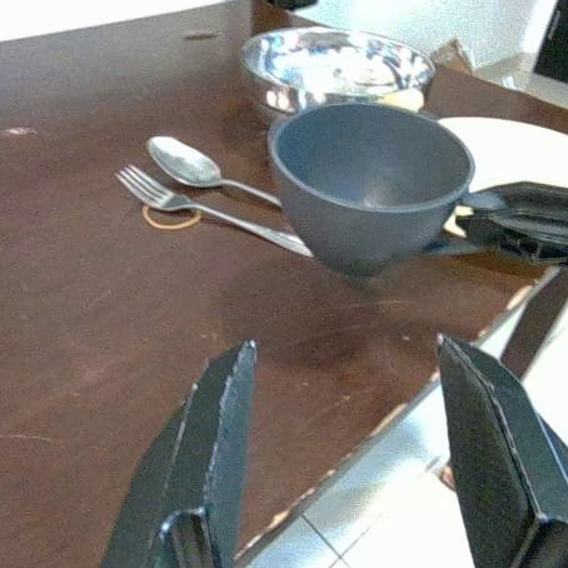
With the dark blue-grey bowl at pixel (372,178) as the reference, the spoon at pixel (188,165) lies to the left in the picture.
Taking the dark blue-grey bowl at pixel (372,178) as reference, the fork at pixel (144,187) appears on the left side in the photo.
